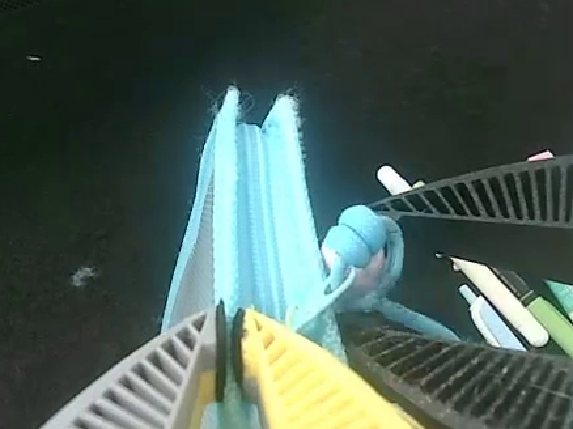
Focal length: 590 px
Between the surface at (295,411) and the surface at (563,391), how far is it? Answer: About 5.1 cm apart.
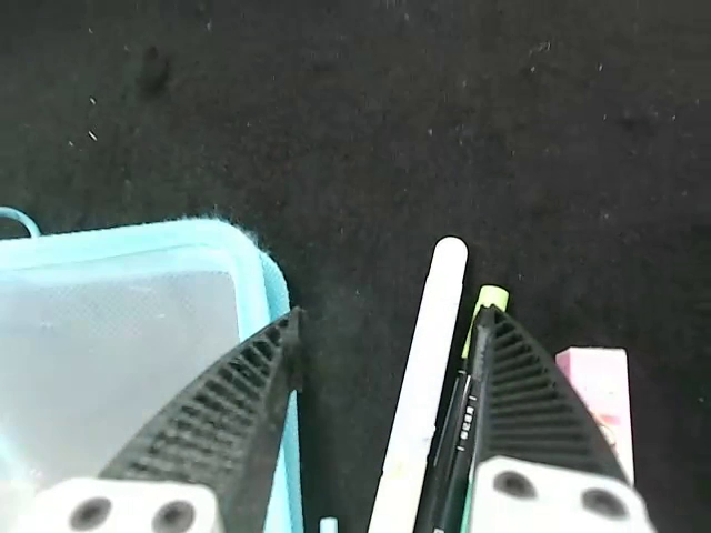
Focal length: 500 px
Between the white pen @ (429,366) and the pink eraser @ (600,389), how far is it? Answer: About 4.9 cm apart.
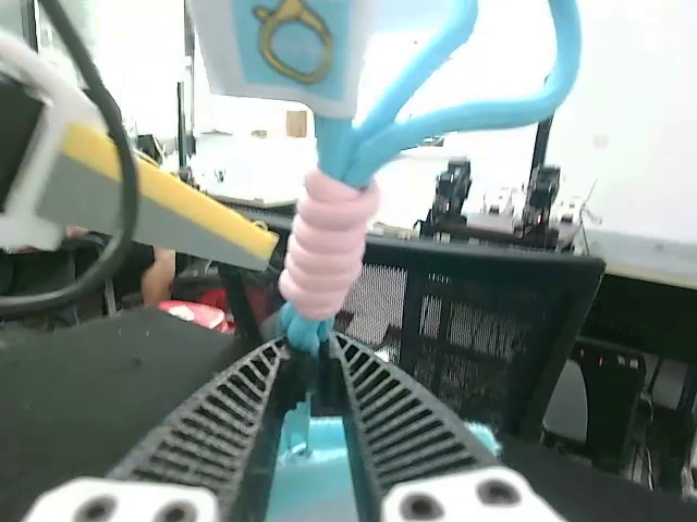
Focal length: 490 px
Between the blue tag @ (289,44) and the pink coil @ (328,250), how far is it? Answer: About 4.2 cm apart.
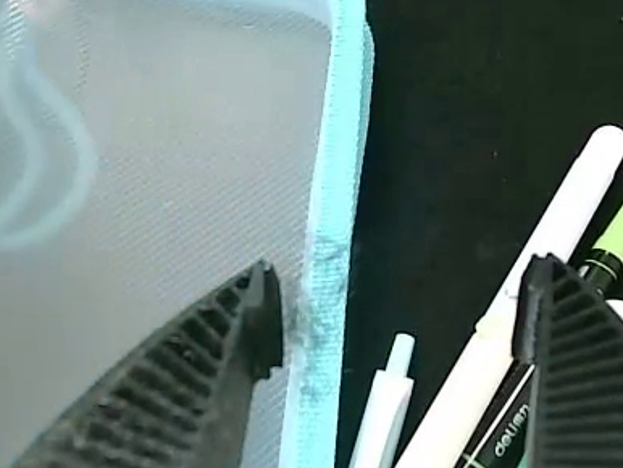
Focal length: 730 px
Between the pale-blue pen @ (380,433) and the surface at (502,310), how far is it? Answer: About 4.8 cm apart.
